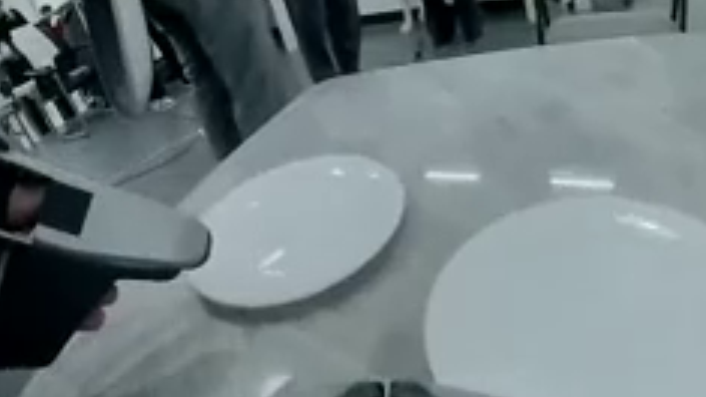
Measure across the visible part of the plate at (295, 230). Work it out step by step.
True span ≈ 15.0 cm
Opposite edges: (193, 282), (397, 180)
Span in pixels = √((397 - 193)² + (282 - 180)²) = 228 px
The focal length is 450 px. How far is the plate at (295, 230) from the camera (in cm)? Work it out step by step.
Distance from the camera = focal length × true span / span in pixels = 450 × 15.0 / 228 = 29.6 cm
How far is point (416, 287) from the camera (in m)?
0.235
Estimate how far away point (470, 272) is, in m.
0.221
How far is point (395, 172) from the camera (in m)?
0.339
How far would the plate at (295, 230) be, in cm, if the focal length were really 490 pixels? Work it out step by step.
Distance from the camera = focal length × true span / span in pixels = 490 × 15.0 / 228 = 32.2 cm
